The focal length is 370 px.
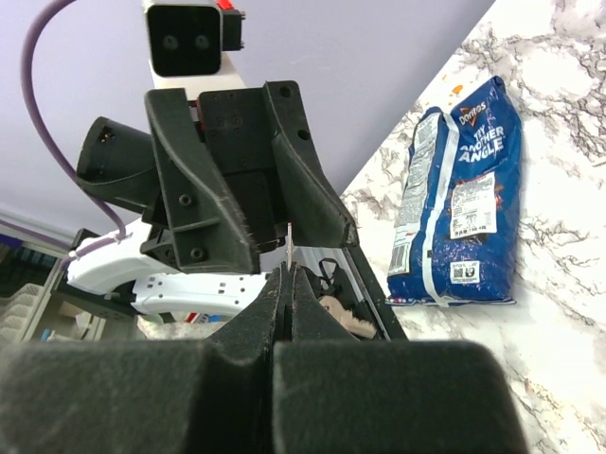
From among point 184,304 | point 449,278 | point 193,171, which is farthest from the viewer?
point 184,304

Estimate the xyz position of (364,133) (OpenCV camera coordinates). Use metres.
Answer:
(0.113, -0.183, 0.715)

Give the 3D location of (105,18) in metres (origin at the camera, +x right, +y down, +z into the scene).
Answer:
(-0.287, -0.303, 0.527)

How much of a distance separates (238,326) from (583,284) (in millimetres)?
374

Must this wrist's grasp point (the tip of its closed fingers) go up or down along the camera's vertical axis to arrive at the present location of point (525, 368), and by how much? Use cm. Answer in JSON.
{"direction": "down", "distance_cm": 11.5}

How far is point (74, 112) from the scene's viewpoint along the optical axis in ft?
1.954

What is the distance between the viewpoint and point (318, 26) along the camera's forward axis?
590 mm

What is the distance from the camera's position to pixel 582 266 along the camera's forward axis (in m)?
0.348

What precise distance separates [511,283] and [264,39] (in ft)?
1.635

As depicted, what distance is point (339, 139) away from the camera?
71.3cm

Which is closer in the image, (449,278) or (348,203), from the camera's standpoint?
(449,278)

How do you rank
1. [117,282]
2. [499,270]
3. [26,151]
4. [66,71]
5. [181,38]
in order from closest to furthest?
[181,38], [499,270], [117,282], [66,71], [26,151]

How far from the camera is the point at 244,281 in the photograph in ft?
1.678

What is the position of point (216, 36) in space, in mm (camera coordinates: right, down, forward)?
(-53, -114, 218)

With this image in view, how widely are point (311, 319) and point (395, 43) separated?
650mm

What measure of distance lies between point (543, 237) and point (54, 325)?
254.2 centimetres

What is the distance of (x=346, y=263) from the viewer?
2.146 ft

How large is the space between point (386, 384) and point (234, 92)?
0.703ft

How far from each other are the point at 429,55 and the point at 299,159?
572 mm

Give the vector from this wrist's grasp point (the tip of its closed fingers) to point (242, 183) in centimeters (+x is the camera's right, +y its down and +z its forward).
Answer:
(-3.0, -4.6, 6.6)

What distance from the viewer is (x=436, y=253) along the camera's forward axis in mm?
426

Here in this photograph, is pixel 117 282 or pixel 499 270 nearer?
pixel 499 270

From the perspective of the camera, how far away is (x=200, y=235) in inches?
7.81

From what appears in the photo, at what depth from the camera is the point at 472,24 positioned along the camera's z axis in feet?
2.055

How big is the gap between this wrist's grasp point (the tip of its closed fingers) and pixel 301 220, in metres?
0.063

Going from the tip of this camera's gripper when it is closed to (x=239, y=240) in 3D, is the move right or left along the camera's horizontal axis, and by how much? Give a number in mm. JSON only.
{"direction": "left", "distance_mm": 22}

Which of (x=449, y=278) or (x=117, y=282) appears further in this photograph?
(x=117, y=282)
